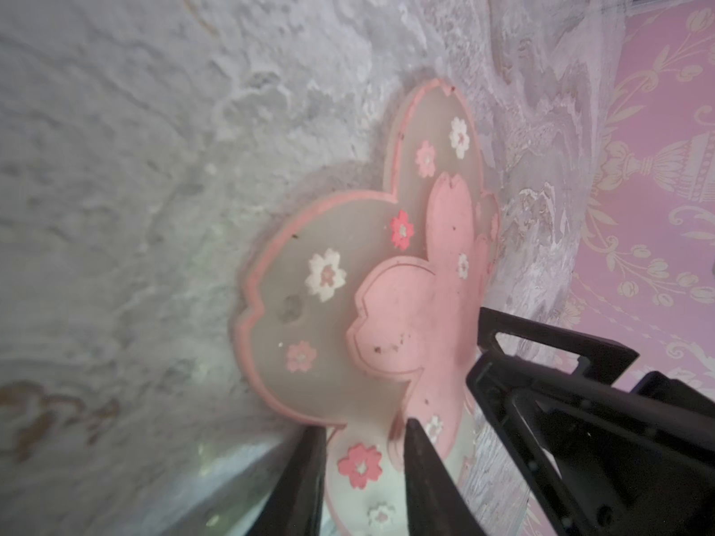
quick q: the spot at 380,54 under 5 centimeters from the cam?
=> no
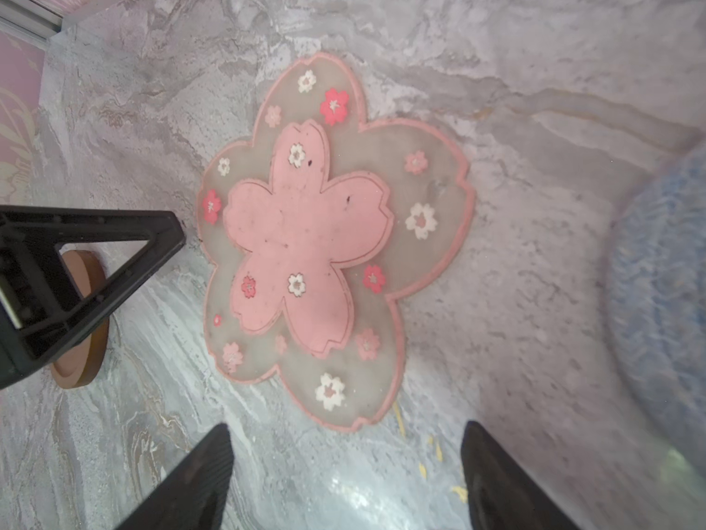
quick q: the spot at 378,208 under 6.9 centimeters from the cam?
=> no
